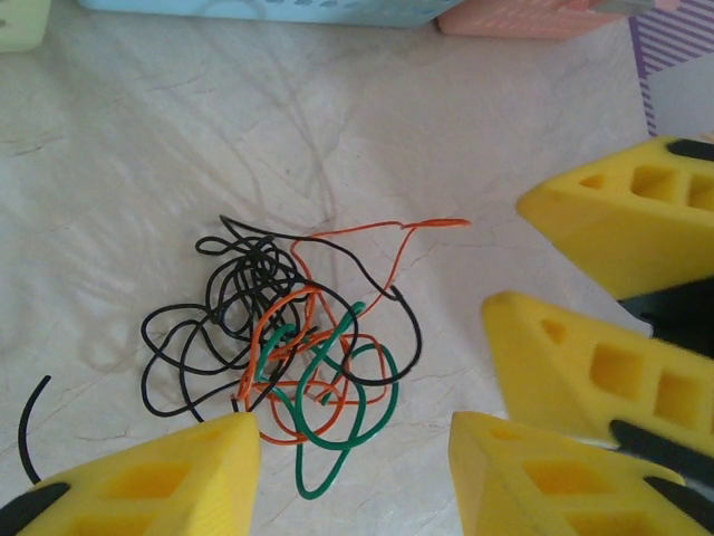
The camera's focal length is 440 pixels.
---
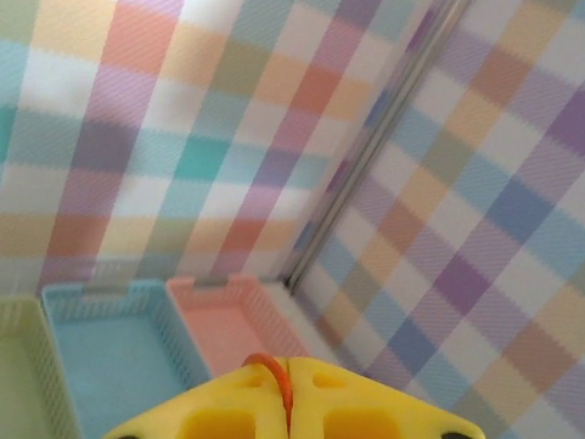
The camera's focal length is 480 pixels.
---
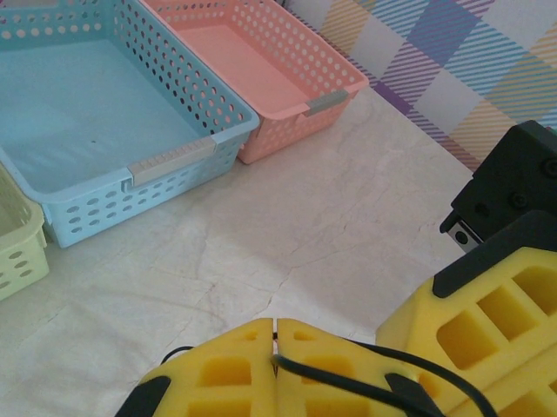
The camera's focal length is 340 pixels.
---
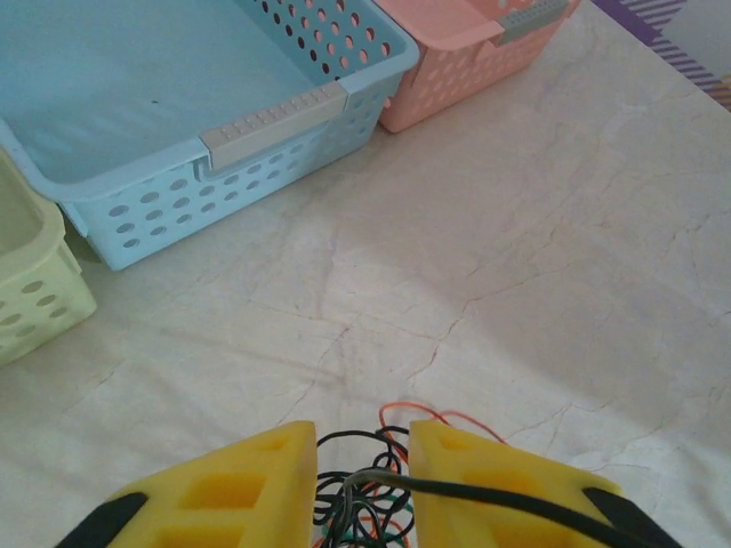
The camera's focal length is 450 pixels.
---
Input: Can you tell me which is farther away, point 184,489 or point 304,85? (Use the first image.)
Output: Point 304,85 is farther.
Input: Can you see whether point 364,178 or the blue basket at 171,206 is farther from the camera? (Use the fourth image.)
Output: Farther: point 364,178
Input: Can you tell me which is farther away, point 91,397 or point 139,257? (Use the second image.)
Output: The more distant is point 139,257.
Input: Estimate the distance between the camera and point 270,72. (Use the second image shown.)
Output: 81 cm.
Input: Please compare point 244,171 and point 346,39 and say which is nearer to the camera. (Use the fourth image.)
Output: Going with point 244,171.
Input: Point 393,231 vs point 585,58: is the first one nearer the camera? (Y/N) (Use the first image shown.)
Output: Y
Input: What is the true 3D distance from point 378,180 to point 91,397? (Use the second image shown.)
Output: They're about 70 cm apart.
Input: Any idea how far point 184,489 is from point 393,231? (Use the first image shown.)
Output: About 20 cm apart.
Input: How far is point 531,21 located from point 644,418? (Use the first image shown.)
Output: They're about 30 cm apart.
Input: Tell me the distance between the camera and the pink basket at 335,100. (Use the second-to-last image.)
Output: It's about 41 cm away.
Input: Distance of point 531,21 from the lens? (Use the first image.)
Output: Roughly 30 cm.
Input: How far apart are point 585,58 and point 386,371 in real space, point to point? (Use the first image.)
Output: Straight line: 37 cm.
